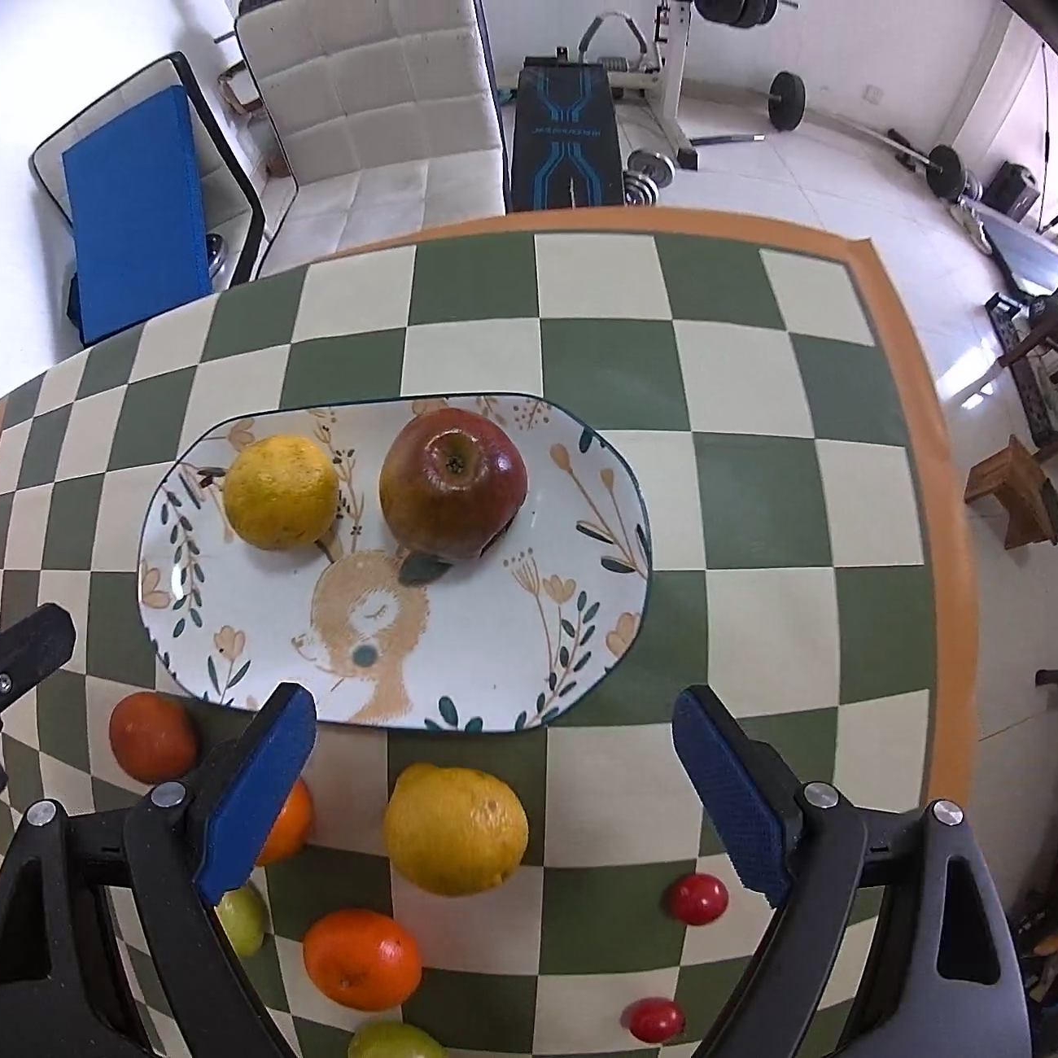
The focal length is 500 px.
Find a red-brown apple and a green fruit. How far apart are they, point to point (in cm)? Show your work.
Red-brown apple: at (453, 483), depth ~ 18.9 cm
Green fruit: at (242, 920), depth ~ 18.8 cm
Offset in the image plane ~ 25.2 cm
Depth offset = 18.9 - 18.8 = 0.1 cm
Distance = sqrt(offset in the image plane**2 + depth offset**2) = sqrt(25.2**2 + 0.1**2) = 25.2 cm
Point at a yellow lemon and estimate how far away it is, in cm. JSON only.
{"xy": [456, 831], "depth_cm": 17.2}
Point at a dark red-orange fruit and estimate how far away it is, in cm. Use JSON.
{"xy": [152, 737], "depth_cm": 20.1}
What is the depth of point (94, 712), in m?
0.254
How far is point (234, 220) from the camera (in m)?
0.725
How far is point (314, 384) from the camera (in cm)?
27.6
